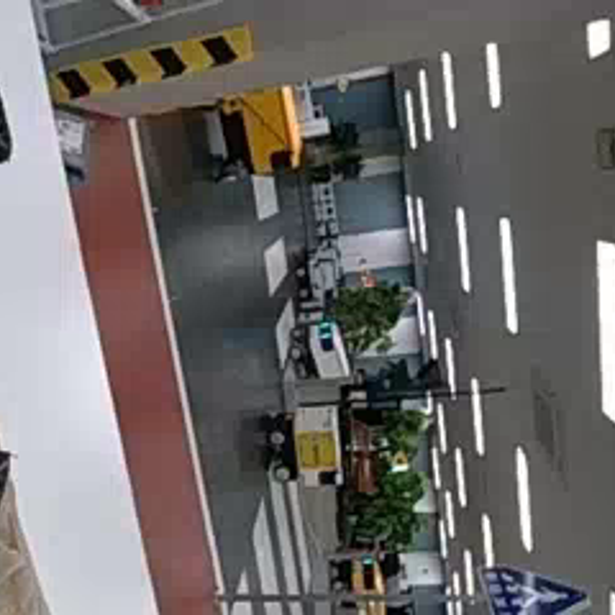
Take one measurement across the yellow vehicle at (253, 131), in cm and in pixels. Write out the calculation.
True size ≈ 60.8 cm
Endpoints: (223, 134), (297, 128)
Size in the image = √((297 − 223)² + (134 − 128)²) = 74 px
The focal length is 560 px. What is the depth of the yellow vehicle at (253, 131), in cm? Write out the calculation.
Depth = focal length × true size / size in the image = 560 × 60.8 / 74 = 460.1 cm
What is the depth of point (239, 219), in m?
5.628
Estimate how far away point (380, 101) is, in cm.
1049.9
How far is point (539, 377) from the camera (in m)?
5.516
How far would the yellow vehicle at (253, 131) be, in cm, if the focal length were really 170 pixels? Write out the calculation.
Depth = focal length × true size / size in the image = 170 × 60.8 / 74 = 139.7 cm
